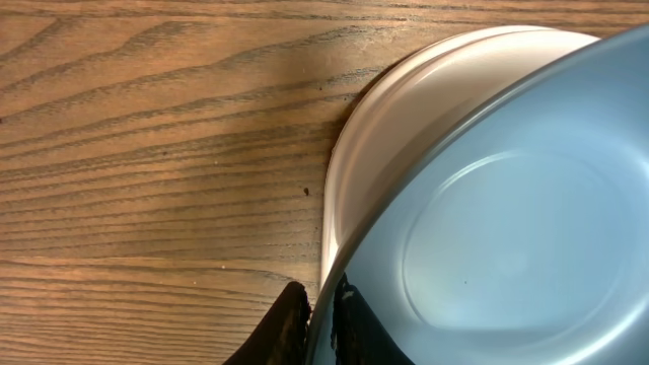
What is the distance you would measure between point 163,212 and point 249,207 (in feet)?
0.149

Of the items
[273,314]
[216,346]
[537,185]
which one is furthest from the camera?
[216,346]

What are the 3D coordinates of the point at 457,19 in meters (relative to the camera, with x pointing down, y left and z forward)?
(-0.074, -0.059, 0.147)

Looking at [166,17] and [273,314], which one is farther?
[166,17]

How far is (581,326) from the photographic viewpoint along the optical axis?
15.7 centimetres

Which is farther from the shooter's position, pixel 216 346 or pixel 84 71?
pixel 216 346

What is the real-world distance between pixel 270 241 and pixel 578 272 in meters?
0.150

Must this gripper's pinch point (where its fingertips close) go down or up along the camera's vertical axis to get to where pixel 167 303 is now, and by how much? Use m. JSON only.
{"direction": "down", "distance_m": 0.035}

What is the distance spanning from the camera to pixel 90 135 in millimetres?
160

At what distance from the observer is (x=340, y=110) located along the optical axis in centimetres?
15.8

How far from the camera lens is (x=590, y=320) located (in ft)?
0.510

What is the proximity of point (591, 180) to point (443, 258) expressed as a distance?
0.071m

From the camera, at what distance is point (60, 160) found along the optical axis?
16.4 cm

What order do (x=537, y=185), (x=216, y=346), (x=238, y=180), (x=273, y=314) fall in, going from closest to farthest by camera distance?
(x=273, y=314) < (x=537, y=185) < (x=238, y=180) < (x=216, y=346)

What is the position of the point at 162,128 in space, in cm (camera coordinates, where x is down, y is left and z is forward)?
(-2.7, 7.9, 16.0)

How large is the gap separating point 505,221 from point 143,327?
0.671 ft

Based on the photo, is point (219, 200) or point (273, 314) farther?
point (219, 200)

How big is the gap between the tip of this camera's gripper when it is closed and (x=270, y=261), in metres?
0.090

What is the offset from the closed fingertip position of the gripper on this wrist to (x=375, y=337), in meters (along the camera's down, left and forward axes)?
(-0.004, -0.011, -0.032)

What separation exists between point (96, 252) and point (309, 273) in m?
0.117

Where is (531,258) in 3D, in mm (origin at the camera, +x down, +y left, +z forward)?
(34, -95, 151)

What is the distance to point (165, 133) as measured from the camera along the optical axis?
0.527ft

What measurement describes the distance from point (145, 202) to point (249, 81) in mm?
83

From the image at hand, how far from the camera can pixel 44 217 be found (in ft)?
0.564

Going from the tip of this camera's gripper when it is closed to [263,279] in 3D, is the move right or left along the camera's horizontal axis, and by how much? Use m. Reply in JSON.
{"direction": "left", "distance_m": 0.034}

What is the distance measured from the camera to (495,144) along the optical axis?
13.8 centimetres

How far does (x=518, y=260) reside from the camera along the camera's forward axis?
15.1 cm
